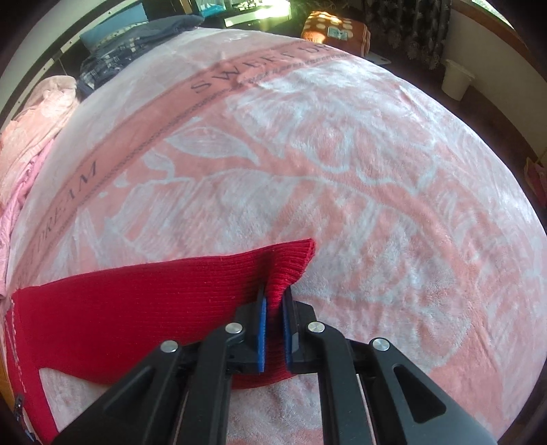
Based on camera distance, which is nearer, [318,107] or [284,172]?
[284,172]

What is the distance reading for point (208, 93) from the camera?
0.722 ft

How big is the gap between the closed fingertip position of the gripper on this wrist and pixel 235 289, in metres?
0.027

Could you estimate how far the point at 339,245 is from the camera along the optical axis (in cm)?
12.6

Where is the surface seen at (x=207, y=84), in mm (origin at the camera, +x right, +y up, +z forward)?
(-94, 211, 233)

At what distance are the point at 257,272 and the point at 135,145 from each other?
0.226 metres

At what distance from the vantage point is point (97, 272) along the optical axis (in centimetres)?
13.6

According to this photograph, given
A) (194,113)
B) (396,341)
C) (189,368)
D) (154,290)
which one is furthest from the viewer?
(194,113)

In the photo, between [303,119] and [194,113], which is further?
[194,113]

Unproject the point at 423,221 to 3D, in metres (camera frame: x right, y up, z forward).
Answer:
(0.107, 0.009, 0.123)

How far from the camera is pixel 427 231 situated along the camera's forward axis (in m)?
0.119

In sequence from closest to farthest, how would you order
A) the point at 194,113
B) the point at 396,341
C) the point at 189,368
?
the point at 189,368 → the point at 396,341 → the point at 194,113

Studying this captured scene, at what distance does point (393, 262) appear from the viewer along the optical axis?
4.58 inches

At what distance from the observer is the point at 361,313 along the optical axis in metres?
0.108

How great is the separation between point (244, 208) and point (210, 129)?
10.6 centimetres

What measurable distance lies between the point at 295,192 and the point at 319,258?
0.049 meters

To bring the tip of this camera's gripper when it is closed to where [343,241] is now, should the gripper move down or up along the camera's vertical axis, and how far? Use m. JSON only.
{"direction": "up", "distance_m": 0.031}

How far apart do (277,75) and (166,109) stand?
0.513ft

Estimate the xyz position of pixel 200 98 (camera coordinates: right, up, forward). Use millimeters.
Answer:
(-95, 174, 218)

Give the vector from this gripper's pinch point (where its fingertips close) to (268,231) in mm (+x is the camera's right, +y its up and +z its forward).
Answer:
(-4, 37, 7)

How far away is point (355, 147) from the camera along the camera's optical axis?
15.5cm

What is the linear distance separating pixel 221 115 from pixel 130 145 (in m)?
0.128

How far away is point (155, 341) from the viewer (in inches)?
4.25

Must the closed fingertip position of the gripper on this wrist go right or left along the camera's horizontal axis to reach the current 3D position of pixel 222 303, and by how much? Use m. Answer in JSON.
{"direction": "left", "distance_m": 0.030}

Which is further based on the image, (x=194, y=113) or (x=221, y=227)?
(x=194, y=113)

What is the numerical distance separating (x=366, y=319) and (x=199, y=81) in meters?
0.354

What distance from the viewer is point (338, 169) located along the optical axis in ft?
0.486
